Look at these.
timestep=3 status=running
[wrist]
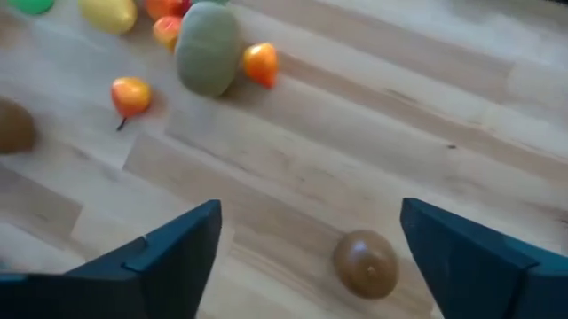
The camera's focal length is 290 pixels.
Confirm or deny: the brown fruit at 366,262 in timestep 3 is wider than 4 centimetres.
yes

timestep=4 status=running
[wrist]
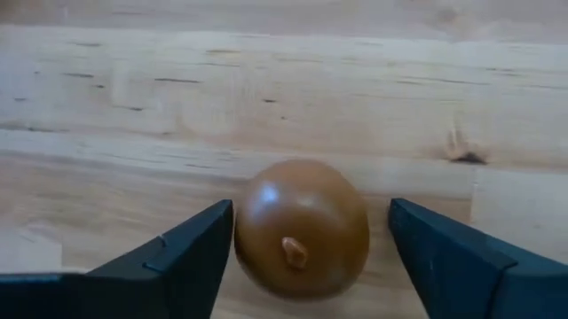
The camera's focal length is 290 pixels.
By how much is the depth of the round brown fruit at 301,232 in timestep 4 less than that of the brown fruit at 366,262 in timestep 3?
11.9 centimetres

